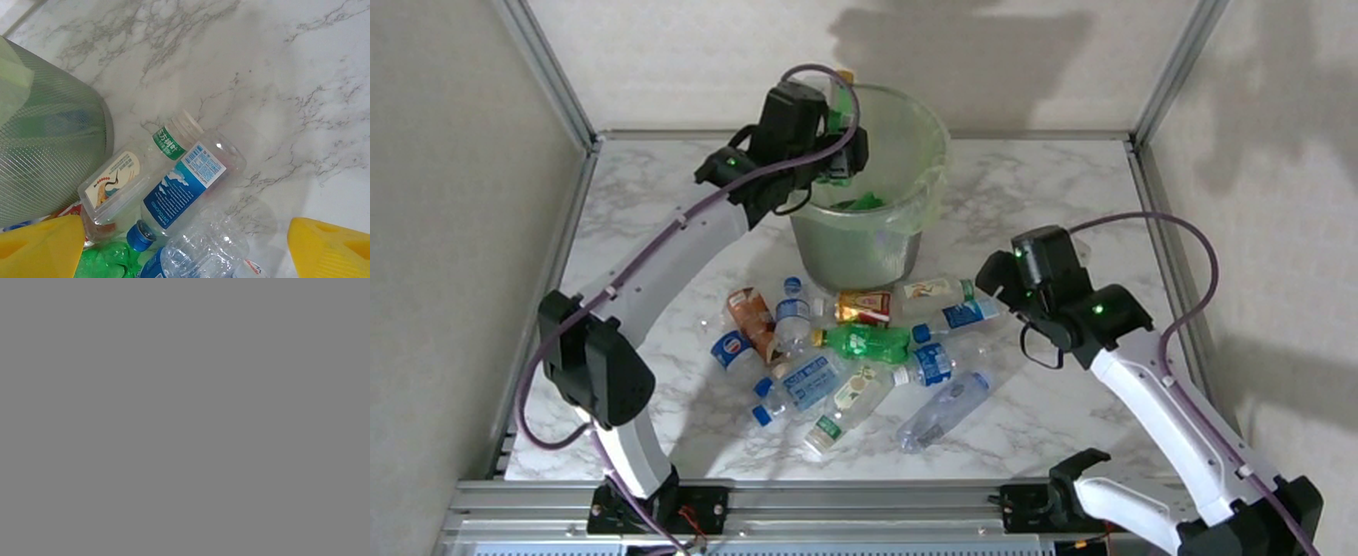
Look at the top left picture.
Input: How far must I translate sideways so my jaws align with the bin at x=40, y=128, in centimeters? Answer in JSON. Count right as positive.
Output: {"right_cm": -14.9}
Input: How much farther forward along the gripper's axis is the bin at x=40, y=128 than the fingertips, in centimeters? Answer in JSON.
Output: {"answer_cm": 14.3}
